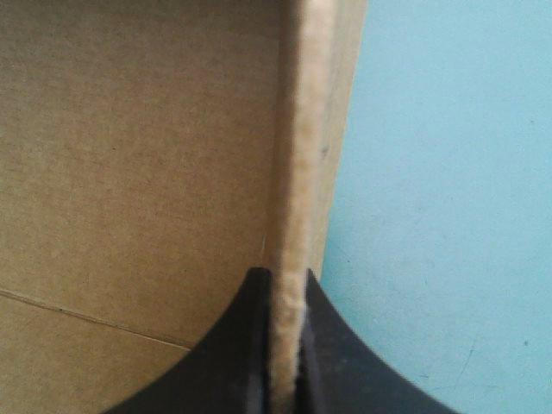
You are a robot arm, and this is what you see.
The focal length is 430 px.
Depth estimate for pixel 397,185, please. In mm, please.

About 340 millimeters.

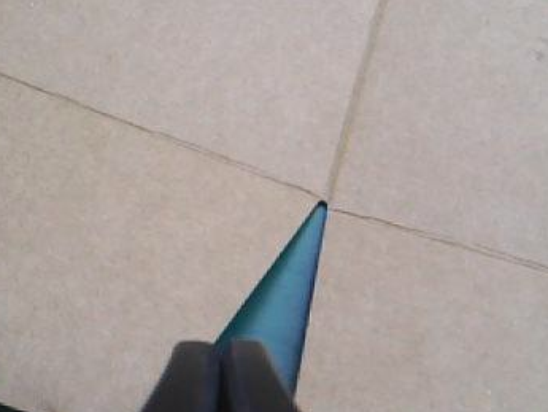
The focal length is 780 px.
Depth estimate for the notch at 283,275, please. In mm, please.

About 237 millimeters.

